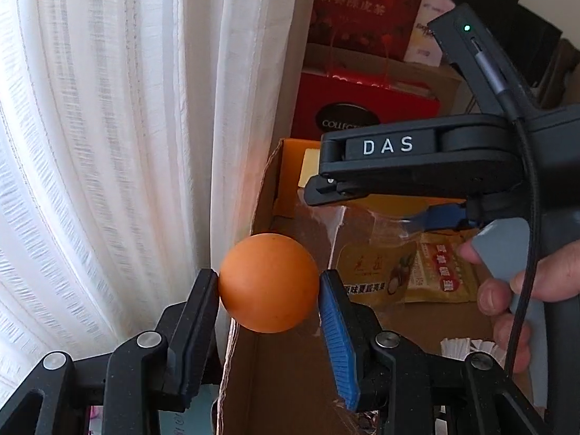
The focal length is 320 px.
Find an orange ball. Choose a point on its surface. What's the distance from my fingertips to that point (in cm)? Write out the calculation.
Where the fingertips would meet: pixel (266, 286), depth: about 13.1 cm
Orange ball: pixel (268, 285), depth: about 10.7 cm
Forward = object depth - fingertip depth = 10.7 - 13.1 = -2.4 cm
Right of the fingertips: about 0.1 cm
Down from the fingertips: about -0.7 cm
Distance = sqrt(forward^2 + right^2 + down^2) = sqrt((-2.4)^2 + 0.1^2 + (-0.7)^2) = 2.5 cm
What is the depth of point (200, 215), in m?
0.295
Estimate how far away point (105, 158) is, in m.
0.191
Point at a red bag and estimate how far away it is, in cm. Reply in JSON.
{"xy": [367, 1], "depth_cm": 45.3}
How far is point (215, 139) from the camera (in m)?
0.238
